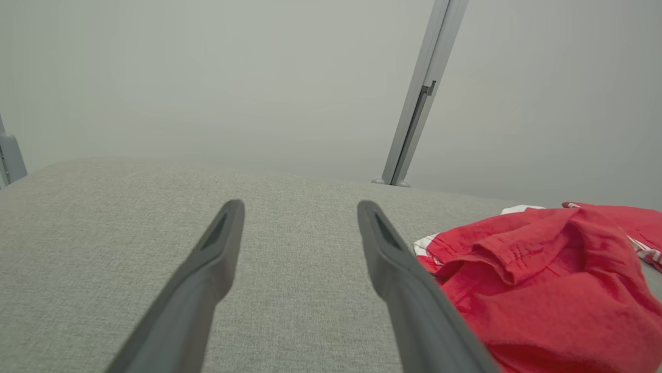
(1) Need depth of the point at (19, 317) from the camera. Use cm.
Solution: 18.4 centimetres, roughly.
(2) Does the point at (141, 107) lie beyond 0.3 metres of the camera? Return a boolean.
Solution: True
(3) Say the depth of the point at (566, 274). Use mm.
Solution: Around 219 millimetres.
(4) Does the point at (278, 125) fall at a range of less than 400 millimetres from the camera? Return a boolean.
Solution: False
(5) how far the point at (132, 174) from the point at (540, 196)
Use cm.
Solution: My estimate is 98.0 centimetres.
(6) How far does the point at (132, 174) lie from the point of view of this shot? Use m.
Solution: Around 0.384 metres.
